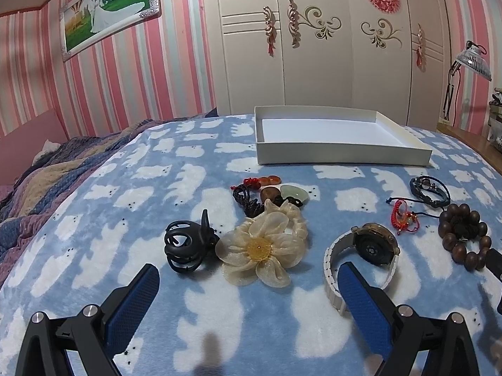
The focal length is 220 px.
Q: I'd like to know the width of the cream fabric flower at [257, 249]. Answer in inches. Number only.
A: 2.9
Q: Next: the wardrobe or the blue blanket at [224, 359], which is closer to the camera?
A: blue blanket
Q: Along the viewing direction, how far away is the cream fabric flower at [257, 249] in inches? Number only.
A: 6.7
